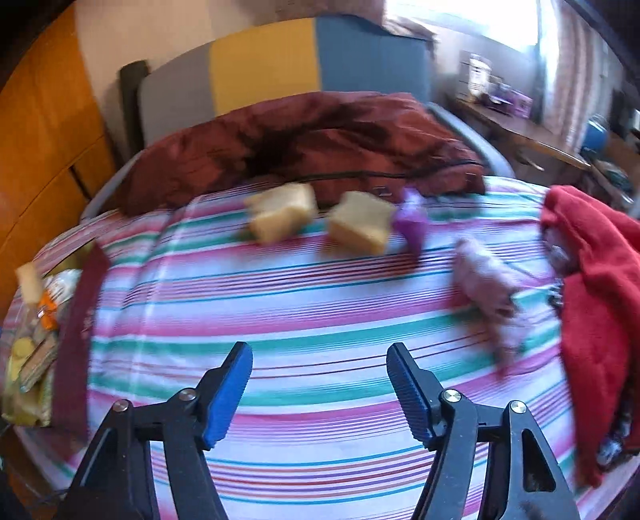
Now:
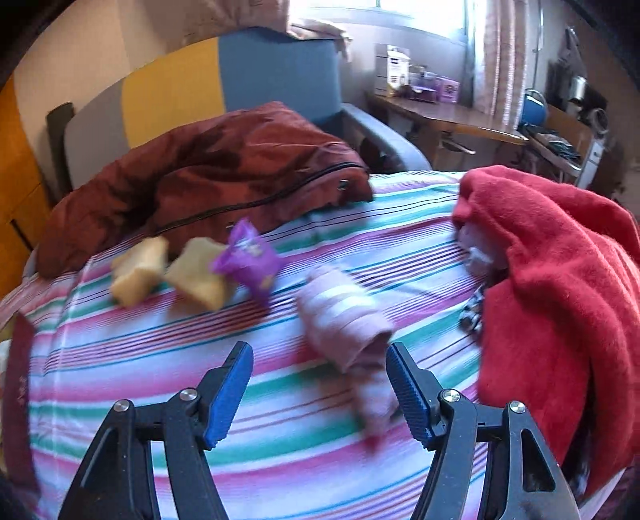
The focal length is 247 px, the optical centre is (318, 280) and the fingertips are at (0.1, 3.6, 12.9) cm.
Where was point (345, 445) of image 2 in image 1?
[485, 374]
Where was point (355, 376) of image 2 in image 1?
[494, 319]
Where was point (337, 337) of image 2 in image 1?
[490, 285]
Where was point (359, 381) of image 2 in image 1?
[497, 323]
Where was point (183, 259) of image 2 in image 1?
[346, 206]
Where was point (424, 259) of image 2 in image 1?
[522, 248]
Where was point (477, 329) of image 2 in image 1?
[559, 304]
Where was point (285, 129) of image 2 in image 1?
[422, 119]
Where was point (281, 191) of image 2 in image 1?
[419, 171]
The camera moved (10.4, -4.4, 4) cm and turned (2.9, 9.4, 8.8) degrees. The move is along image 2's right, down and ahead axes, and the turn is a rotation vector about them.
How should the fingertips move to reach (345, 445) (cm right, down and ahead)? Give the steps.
Same point in image 1: (485, 374)
Lens distortion: too large to triangulate
Estimated depth ≈ 13.8 cm
Right of the camera ≈ 1.8 cm
Down from the camera ≈ 11.0 cm
From the fingertips = (right, down, depth) - fingertips = (1.8, 11.0, 13.8) - (0.1, 3.6, 12.9) = (1.7, 7.4, 0.9) cm
Between the fingers? no
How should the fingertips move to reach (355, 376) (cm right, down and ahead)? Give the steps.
Same point in image 1: (494, 319)
Lens distortion: too large to triangulate
Estimated depth ≈ 15.9 cm
Right of the camera ≈ 2.5 cm
Down from the camera ≈ 6.6 cm
From the fingertips = (right, down, depth) - fingertips = (2.5, 6.6, 15.9) - (0.1, 3.6, 12.9) = (2.4, 3.0, 3.0) cm
Between the fingers? no
